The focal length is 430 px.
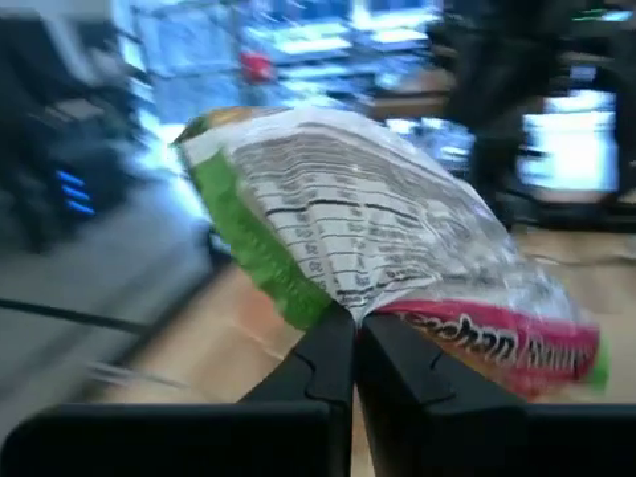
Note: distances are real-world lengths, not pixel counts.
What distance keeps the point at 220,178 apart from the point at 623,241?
2.213 feet

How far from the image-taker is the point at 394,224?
4.41 inches

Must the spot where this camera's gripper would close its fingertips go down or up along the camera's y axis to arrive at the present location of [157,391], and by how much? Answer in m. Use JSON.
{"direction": "down", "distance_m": 0.137}

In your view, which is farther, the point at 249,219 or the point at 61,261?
the point at 61,261

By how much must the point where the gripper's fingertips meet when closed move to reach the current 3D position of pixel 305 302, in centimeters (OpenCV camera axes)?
(-1.3, -0.5, -0.8)

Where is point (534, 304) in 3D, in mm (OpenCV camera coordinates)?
(63, 19, 124)

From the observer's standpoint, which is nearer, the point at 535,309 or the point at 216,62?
the point at 535,309

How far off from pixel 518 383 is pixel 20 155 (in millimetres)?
3900

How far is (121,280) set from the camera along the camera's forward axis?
8.330 feet

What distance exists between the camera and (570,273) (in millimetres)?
545

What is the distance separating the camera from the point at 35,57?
3.291 m

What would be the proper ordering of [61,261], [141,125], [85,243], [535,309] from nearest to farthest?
[535,309] < [61,261] < [85,243] < [141,125]

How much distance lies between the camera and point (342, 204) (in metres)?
0.107

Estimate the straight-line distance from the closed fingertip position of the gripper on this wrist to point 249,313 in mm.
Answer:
331

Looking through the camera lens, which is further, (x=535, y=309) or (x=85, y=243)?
(x=85, y=243)

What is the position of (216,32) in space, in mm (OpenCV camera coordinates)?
(-992, -2016, 4200)

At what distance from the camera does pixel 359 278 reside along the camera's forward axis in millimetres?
99

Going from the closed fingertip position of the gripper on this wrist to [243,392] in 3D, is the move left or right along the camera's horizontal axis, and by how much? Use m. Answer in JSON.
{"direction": "left", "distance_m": 0.084}

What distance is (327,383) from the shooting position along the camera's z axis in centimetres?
6.3

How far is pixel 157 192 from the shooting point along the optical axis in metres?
4.046

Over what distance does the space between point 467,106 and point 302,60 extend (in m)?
4.133

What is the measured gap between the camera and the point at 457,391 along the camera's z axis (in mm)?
61

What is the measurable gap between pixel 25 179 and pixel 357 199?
152.17 inches

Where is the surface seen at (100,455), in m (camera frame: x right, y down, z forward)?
(-0.018, 0.018, 0.036)

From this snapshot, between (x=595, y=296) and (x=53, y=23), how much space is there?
4173mm

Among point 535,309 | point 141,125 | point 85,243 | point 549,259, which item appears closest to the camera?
point 535,309

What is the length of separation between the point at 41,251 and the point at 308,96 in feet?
8.851
